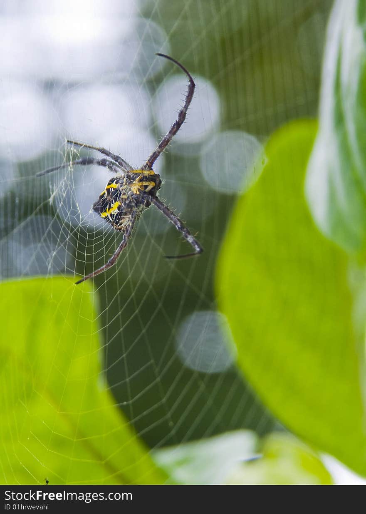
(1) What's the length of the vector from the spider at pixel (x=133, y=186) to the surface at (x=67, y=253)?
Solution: 2.4 cm
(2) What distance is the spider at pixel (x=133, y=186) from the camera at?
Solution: 14.3 cm
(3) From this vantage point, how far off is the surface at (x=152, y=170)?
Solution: 14.5 cm
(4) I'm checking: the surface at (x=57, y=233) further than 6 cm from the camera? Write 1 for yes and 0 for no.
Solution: 1
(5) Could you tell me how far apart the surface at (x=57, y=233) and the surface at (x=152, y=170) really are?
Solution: 2.5 cm
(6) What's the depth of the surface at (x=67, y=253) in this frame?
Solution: 12.6 cm
